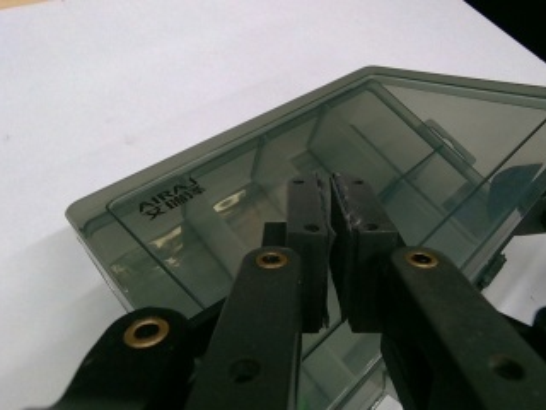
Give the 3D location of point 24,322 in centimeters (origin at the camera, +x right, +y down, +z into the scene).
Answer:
(-11.1, 5.2, 17.3)

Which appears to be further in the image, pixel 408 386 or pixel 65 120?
pixel 65 120

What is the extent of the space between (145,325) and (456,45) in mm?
415

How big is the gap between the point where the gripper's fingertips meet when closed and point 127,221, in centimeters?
9.7

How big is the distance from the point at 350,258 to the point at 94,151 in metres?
0.193

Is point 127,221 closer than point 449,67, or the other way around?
point 127,221

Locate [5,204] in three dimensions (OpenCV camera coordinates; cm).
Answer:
(-13.7, 0.0, 20.0)

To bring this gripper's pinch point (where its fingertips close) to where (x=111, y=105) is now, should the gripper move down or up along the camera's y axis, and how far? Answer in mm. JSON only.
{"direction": "up", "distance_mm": 72}

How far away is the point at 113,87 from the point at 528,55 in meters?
0.425

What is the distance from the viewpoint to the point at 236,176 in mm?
195

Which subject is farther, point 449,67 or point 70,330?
point 449,67

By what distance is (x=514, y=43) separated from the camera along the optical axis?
1.312 feet

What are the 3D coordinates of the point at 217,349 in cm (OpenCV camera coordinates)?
(-0.8, 2.1, 5.4)

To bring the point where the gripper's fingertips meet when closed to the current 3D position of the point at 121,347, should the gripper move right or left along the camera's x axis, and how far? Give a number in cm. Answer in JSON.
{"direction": "left", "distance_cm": 4.1}

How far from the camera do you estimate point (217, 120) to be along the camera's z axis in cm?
25.5

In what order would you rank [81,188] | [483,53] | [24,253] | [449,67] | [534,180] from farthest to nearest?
[483,53], [449,67], [81,188], [24,253], [534,180]

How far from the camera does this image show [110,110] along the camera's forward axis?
0.243 m

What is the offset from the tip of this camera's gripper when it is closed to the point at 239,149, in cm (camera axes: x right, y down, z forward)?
(-3.5, -3.7, 8.5)

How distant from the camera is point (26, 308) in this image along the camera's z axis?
0.176 m

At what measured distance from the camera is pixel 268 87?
281 mm

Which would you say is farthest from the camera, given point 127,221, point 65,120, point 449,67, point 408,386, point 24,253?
point 449,67

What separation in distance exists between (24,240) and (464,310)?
0.204m

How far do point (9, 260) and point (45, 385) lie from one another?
62 mm

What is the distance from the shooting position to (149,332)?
65 mm

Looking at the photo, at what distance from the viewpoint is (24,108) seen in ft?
0.763

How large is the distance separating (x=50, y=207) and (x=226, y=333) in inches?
7.25

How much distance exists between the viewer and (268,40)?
12.25 inches
